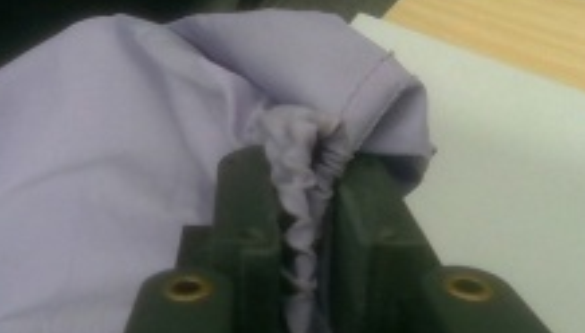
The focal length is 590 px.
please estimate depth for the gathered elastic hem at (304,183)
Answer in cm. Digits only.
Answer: 9.2
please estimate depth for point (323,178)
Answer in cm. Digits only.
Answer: 9.5
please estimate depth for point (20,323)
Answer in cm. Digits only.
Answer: 15.5
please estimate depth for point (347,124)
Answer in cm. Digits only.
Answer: 9.9
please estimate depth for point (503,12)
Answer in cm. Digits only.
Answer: 44.6
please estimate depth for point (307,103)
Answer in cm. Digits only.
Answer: 11.4
